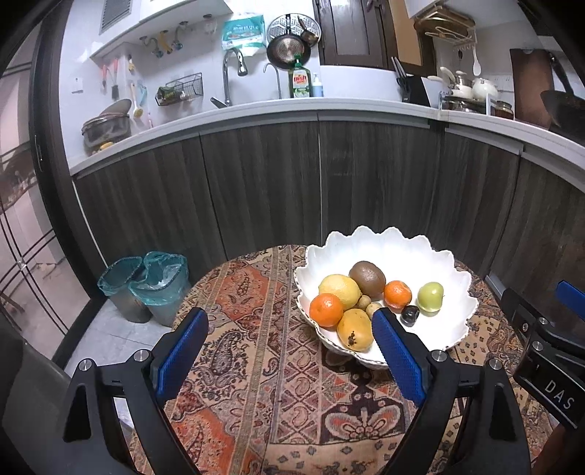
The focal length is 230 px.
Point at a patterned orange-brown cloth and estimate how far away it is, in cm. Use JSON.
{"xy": [256, 329], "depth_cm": 32.5}
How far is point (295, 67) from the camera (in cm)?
88.4
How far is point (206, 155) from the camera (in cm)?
70.5
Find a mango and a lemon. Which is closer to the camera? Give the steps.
Mango: at (355, 329), depth ~ 25.7 cm
Lemon: at (340, 291), depth ~ 31.0 cm
Comparison: 25.7 < 31.0
Closer to the camera: mango
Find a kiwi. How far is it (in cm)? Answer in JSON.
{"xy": [368, 278], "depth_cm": 33.0}
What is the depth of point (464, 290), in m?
0.27
